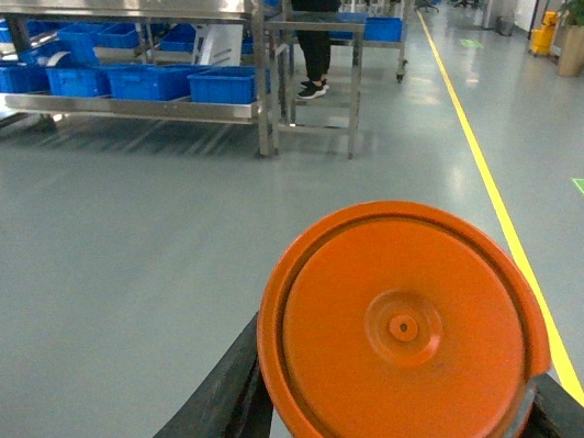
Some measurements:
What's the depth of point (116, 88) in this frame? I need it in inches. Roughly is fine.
100 inches

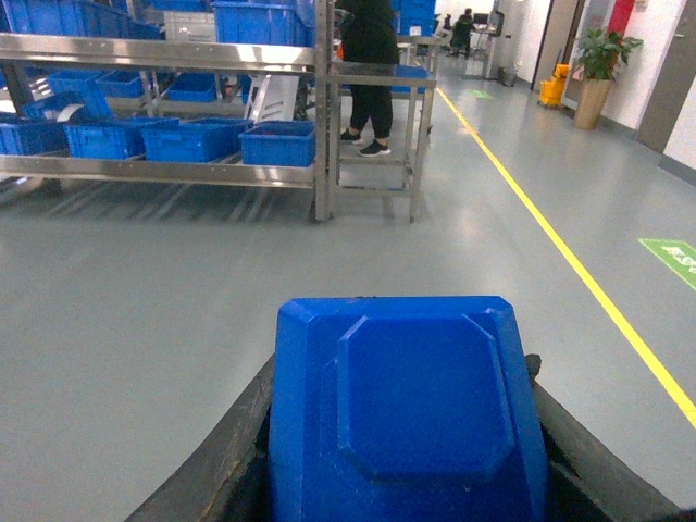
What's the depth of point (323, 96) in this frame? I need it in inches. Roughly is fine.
83 inches

